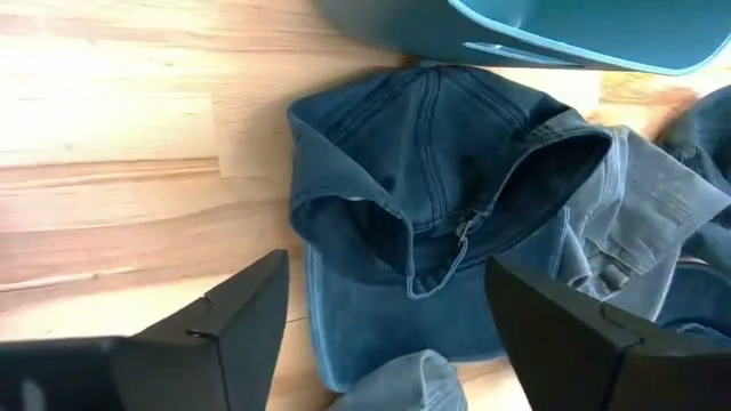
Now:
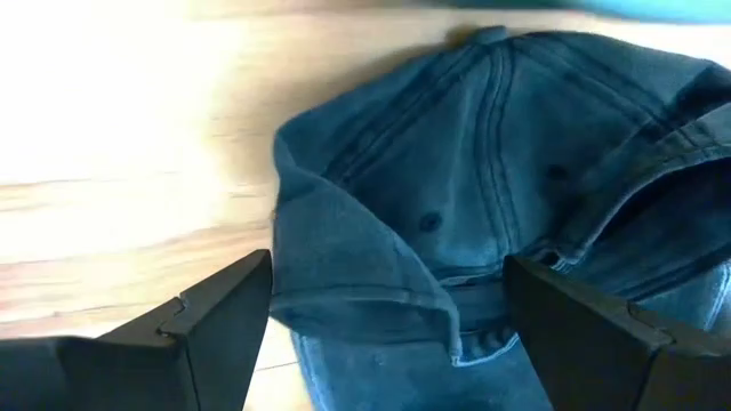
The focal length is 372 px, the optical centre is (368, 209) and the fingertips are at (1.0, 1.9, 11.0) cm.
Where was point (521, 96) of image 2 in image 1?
[444, 103]
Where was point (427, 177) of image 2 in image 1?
[387, 151]
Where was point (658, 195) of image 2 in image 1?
[528, 168]
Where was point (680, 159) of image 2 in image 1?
[539, 142]
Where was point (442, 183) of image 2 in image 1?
[396, 156]
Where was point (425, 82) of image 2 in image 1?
[386, 86]
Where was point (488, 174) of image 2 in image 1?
[424, 154]
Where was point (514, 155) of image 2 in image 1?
[440, 145]
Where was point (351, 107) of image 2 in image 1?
[339, 97]
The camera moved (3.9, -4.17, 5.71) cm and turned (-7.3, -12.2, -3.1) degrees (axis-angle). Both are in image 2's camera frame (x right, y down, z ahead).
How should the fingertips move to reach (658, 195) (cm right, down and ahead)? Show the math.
Match in image 1: (528, 168)
Lens distortion: small
Corrected for the turn = (528, 168) rotated by (7.3, 12.2, 3.1) degrees = (642, 123)
Disparity in y = 123 - 195 = -72 px
Pixels from centre = 123 - 209 = -86 px
Depth = (focal length × move down - pixels from centre × move ahead) / disparity = (372 × (-4.17) - (-86) × 5.71) / (-72) = (-1551.24 - (-491.06)) / (-72) = -1060.18 / (-72) = 14.7 cm
Right of the camera ≈ 11.7 cm
Down from the camera ≈ -0.5 cm
Offset = (right, down, depth) - fingertips = (11.7, -0.5, 14.7) - (1.0, 1.9, 11.0) = (10.7, -2.4, 3.7) cm
Between the fingers? no
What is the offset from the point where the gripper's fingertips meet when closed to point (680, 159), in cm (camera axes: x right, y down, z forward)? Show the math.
Match in image 1: (539, 142)
Lens distortion: small
Corrected for the turn = (539, 142) rotated by (7.3, 12.2, 3.1) degrees = (661, 92)
Disparity in y = 92 - 159 = -67 px
Pixels from centre = 92 - 209 = -117 px
Depth = (focal length × move down - pixels from centre × move ahead) / disparity = (372 × (-4.17) - (-117) × 5.71) / (-67) = (-1551.24 - (-668.07)) / (-67) = -883.17 / (-67) = 13.2 cm
Right of the camera ≈ 11.3 cm
Down from the camera ≈ -1.8 cm
Offset = (right, down, depth) - fingertips = (11.3, -1.8, 13.2) - (1.0, 1.9, 11.0) = (10.3, -3.7, 2.2) cm
Between the fingers? no
